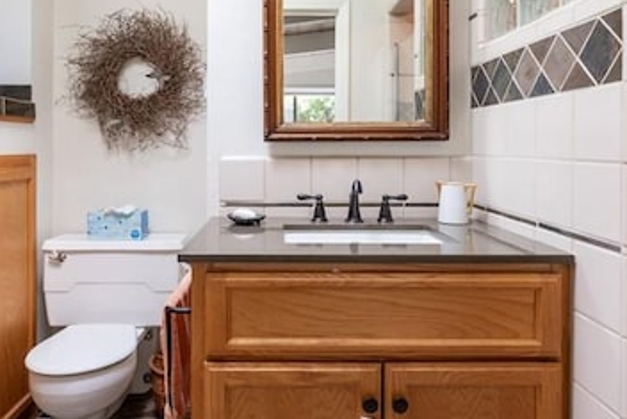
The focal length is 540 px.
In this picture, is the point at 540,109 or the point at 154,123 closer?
the point at 540,109

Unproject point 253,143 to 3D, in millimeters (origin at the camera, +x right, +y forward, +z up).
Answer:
(-207, 1810, 229)

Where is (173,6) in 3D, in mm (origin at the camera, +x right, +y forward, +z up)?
(-620, 2263, 898)

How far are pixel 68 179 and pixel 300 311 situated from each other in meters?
1.56

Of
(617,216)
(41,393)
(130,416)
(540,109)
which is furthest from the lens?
(130,416)

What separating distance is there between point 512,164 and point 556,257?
0.37 m

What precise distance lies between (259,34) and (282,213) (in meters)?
0.61

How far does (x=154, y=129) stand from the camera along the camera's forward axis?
7.49 feet

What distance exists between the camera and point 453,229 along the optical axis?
165cm

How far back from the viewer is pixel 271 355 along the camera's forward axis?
1232 mm

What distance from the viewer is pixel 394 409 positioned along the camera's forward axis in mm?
1241

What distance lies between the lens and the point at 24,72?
6.78 ft

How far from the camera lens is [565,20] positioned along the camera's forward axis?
47.3 inches

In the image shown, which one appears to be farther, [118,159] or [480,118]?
[118,159]

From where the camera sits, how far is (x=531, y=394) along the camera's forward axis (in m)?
1.26

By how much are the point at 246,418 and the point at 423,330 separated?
17.3 inches

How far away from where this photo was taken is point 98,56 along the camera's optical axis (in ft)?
7.28

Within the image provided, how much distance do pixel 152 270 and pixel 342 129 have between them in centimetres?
94

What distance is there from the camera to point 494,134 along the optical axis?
1.64m

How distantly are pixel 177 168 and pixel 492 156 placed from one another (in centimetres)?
133

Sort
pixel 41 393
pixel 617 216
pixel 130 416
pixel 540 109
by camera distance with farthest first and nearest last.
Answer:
pixel 130 416 → pixel 41 393 → pixel 540 109 → pixel 617 216

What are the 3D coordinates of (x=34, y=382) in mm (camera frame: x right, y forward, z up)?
(-906, 1742, -553)
